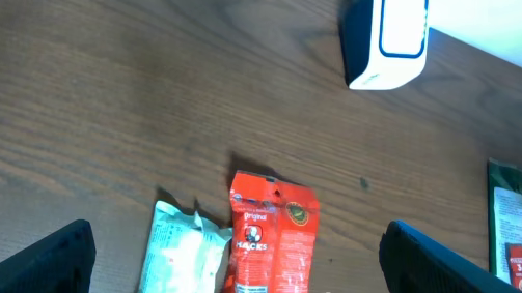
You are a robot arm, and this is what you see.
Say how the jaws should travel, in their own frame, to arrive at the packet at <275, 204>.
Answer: Right 4.2 cm, down 16.3 cm, forward 20.9 cm
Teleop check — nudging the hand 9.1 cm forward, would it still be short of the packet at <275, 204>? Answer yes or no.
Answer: Yes
